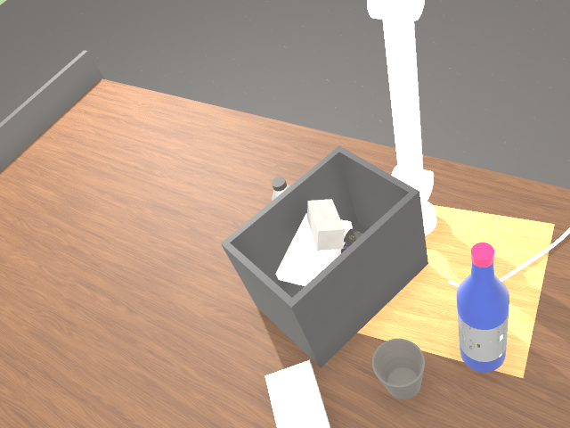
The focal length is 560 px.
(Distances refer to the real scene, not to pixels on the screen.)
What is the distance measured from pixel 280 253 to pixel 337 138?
442mm

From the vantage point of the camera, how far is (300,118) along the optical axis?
2748 mm

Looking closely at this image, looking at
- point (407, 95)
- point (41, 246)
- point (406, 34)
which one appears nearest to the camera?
point (406, 34)

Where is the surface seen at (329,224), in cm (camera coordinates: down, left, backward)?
(1.8, -7.7, -98.2)

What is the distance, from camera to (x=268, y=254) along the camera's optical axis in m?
1.093

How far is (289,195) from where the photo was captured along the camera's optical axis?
104.8 centimetres

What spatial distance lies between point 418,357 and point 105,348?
66.0 cm

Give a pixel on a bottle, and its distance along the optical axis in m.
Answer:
(483, 313), 0.824 m

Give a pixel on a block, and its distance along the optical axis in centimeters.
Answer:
(325, 225), 97.9 centimeters

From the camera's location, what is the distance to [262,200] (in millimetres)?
1364

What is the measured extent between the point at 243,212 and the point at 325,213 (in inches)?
15.10

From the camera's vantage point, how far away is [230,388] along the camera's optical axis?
1.068m

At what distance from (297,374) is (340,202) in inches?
14.04

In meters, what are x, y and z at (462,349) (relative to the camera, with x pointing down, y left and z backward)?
(0.230, -0.300, -0.953)

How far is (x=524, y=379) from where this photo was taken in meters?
0.939

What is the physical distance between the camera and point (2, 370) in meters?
1.237

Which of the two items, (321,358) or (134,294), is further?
(134,294)

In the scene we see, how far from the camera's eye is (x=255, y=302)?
3.776 feet

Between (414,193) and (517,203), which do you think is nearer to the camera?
(414,193)

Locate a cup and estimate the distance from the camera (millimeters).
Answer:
[399, 367], 1003 millimeters
